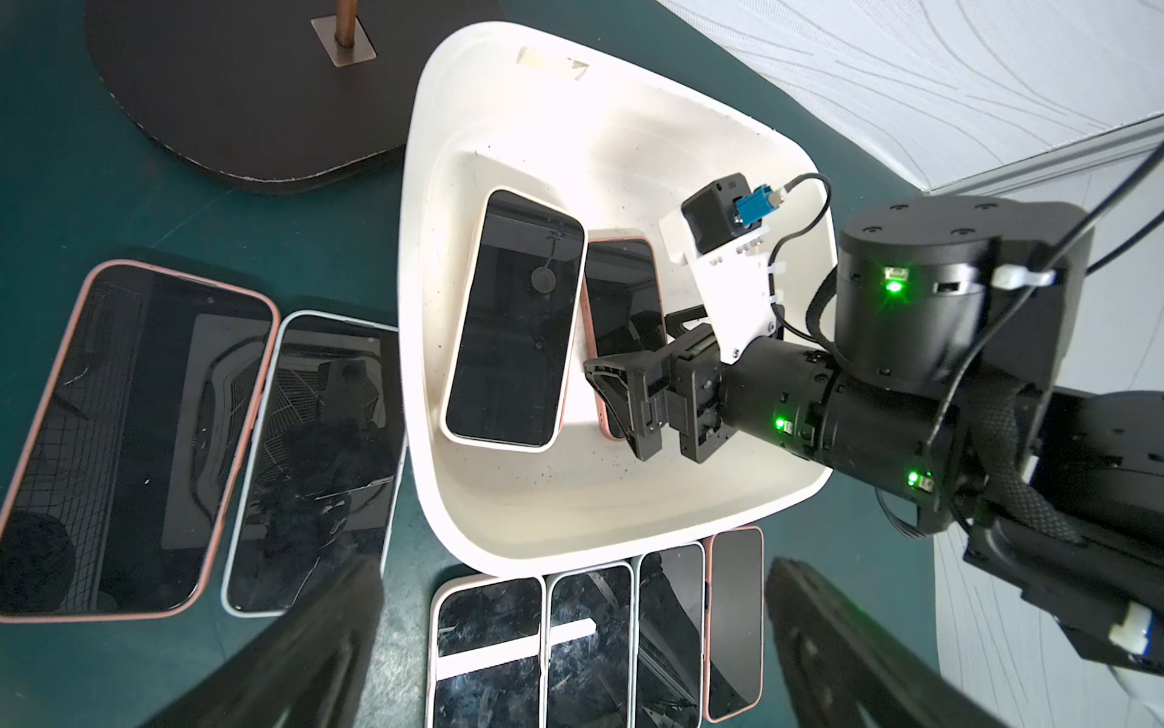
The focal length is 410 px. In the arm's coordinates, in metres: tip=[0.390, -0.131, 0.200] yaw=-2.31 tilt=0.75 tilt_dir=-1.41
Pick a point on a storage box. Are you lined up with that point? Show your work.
Storage box: at (536, 125)
Spot straight below the gripper: (427, 464)
Gap right in the image ~ 0.061 m
Gap up in the image ~ 0.214 m
Image right, in the arm's axes = (cos(yaw), sin(yaw)) = (cos(-2.31), sin(-2.31)) = (-0.674, -0.739)
Image up, in the arm's axes = (-sin(yaw), cos(yaw)) = (0.739, -0.674)
Move = gap right * image right + gap up * image up = 0.061 * (-0.674, -0.739) + 0.214 * (0.739, -0.674) = (0.117, -0.189) m
New position = tip + move = (0.390, -0.131) + (0.117, -0.189) = (0.507, -0.320) m
Distance to move = sqrt(0.117**2 + (-0.189)**2) = 0.222 m
Lined up (within 0.02 m)? 0.222 >= 0.02, so no
